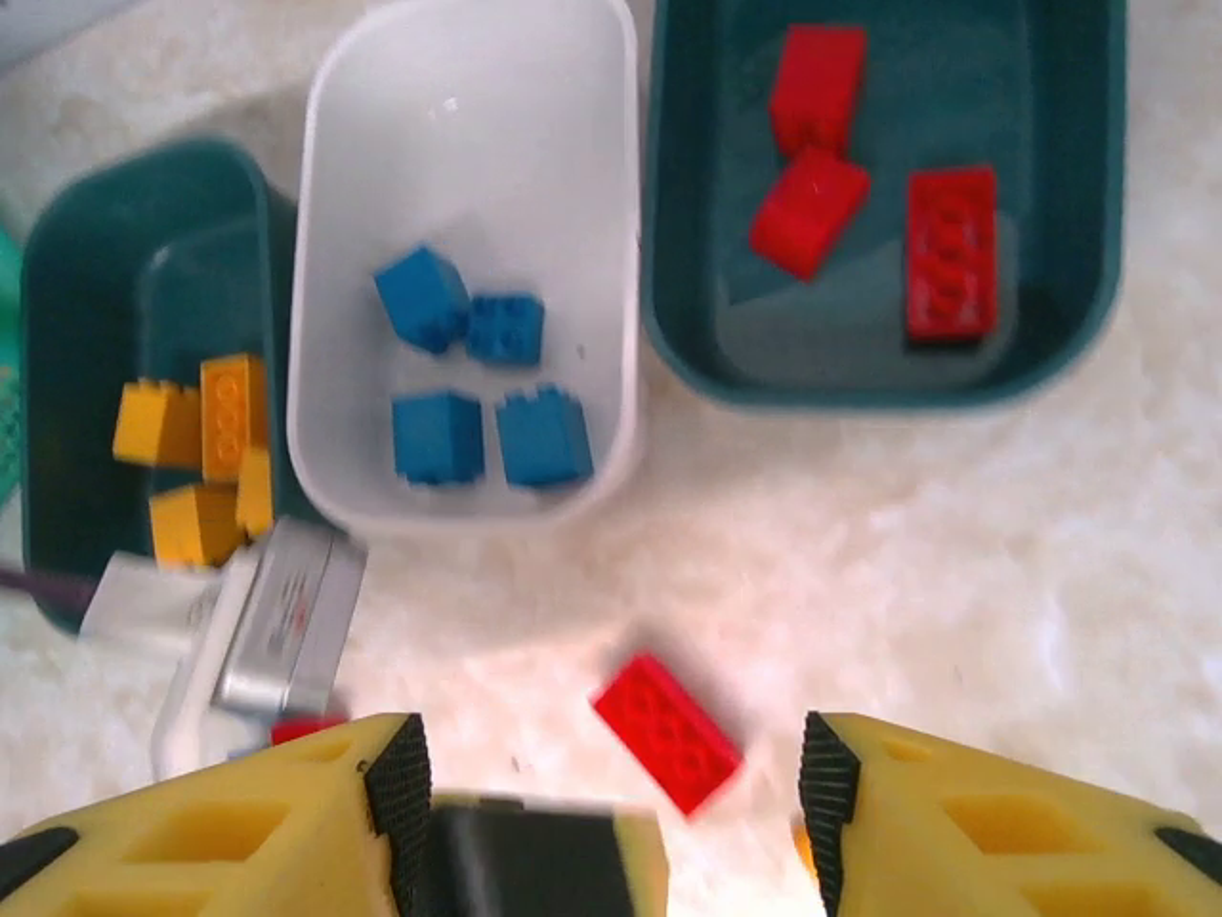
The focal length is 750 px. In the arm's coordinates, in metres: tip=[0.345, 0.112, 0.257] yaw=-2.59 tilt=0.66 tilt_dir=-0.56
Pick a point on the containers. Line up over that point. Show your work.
Containers: pixel (497, 153)
Spot straight below the gripper: (798, 616)
Error right in the picture ~ -0.143 m
Error up in the picture ~ 0.236 m
Picture right, in the arm's axes = (cos(yaw), sin(yaw)) = (cos(-2.59), sin(-2.59)) = (-0.852, -0.524)
Picture up, in the arm's axes = (-sin(yaw), cos(yaw)) = (0.524, -0.852)
Move = error right * picture right + error up * picture up = -0.143 * (-0.852, -0.524) + 0.236 * (0.524, -0.852) = (0.245, -0.126) m
New position = tip + move = (0.345, 0.112) + (0.245, -0.126) = (0.590, -0.014) m
Distance to move = sqrt(0.245**2 + (-0.126)**2) = 0.276 m
Lined up before the move (within 0.02 m)? 0.276 >= 0.02, so no
